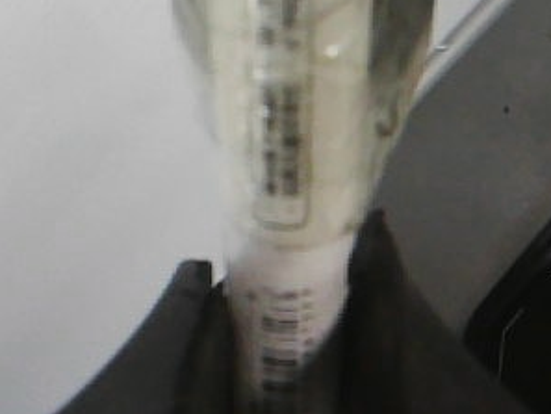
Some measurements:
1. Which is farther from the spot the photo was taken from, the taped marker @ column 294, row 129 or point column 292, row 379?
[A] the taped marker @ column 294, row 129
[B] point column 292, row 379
[B] point column 292, row 379
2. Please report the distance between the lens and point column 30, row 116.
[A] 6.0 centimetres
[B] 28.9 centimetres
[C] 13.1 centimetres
[B] 28.9 centimetres
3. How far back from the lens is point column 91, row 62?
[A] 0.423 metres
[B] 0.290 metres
[B] 0.290 metres
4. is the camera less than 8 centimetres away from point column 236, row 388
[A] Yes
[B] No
[B] No
